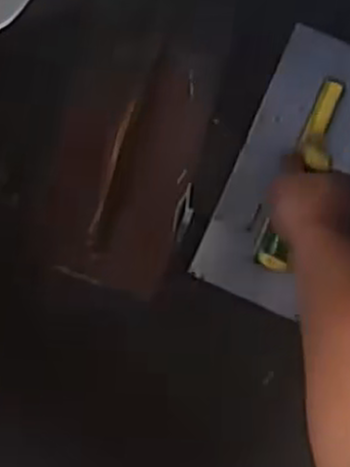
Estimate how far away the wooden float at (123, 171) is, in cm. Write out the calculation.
Opposite edges: (168, 45), (104, 287)
Actual size ≈ 25.6 cm
Size in the image = √((168 − 104)² + (287 − 45)²) = 250 px
Focal length ≈ 750 px
Distance = focal length × actual size ÷ size in the image = 750 × 25.6 ÷ 250 = 76.8 cm
